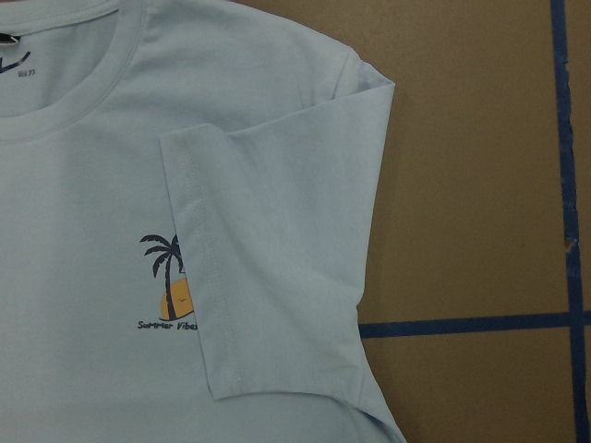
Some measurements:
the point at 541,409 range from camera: 286 mm
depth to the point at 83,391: 282 mm
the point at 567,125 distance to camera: 291 mm
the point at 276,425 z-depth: 282 mm
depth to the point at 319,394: 284 mm
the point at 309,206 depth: 289 mm
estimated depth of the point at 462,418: 286 mm
